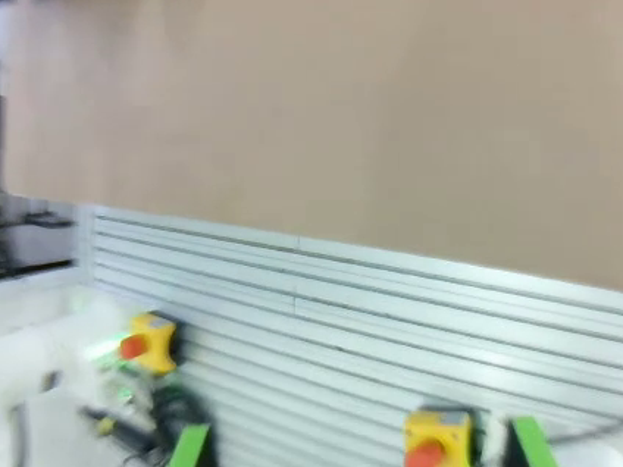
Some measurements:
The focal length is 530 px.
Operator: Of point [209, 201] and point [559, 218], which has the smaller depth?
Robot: Point [559, 218].
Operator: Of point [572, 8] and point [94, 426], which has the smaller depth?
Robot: Point [572, 8].
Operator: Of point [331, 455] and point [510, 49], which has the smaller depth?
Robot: Point [510, 49].
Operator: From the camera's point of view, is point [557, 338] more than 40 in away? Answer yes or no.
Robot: No.
